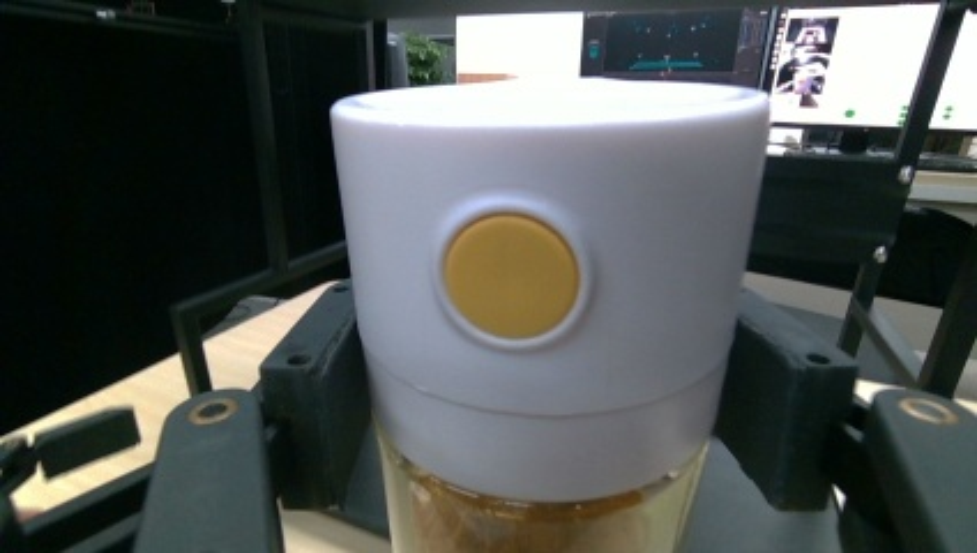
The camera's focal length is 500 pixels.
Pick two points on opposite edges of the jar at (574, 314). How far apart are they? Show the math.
Physical size ≈ 5.5 cm
Edges: (358, 317), (736, 313)
Apparent size = √((736 - 358)² + (317 - 313)²) = 378 px
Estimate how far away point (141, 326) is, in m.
1.325
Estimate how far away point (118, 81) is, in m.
1.179
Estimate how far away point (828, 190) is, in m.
0.283
